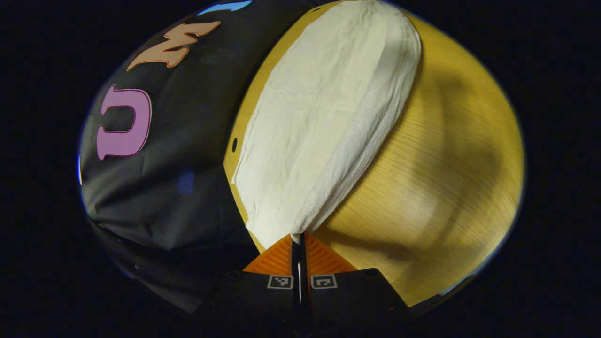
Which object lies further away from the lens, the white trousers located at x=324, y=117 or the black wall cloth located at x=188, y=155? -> the black wall cloth
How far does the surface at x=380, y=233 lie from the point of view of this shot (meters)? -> 0.100 meters
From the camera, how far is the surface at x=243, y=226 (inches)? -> 26.1 inches
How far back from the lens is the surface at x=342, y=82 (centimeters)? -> 14.2 centimeters
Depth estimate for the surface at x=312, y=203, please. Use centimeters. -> 12.6 centimeters
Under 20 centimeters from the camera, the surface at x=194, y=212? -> no
